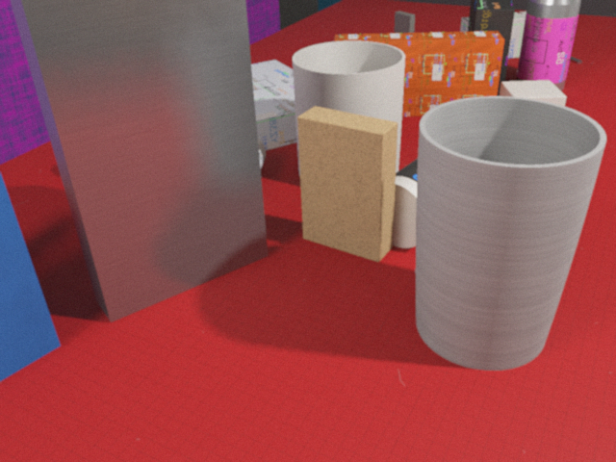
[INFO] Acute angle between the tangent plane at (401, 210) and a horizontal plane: 90°
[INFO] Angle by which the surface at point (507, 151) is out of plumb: 1°
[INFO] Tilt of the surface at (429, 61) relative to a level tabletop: 90°
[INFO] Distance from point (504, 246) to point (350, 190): 176 millimeters
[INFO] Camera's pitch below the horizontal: 33°
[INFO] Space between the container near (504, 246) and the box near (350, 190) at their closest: 54 millimeters
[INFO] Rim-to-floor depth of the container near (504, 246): 157 millimeters
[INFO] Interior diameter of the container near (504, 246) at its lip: 102 millimeters
